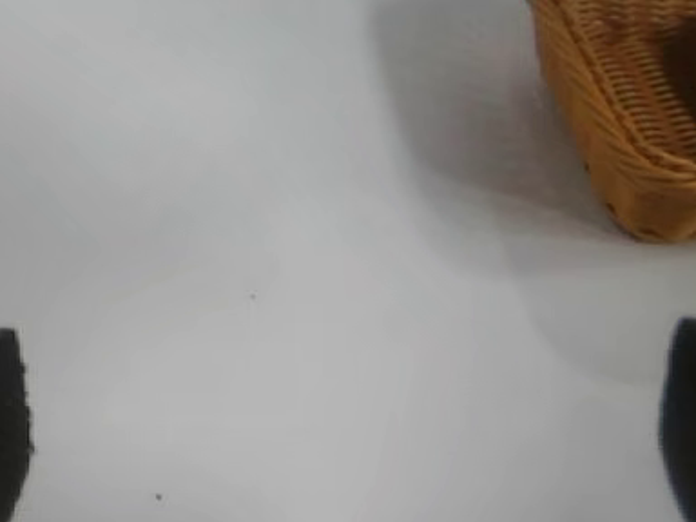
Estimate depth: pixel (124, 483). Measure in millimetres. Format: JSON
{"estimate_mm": 377}
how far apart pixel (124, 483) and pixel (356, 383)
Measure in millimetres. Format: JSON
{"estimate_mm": 102}
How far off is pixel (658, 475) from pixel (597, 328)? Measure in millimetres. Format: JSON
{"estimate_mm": 69}
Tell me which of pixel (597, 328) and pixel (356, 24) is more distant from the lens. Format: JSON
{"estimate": "pixel (356, 24)"}
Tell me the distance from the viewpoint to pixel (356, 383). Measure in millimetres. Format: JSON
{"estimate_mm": 405}
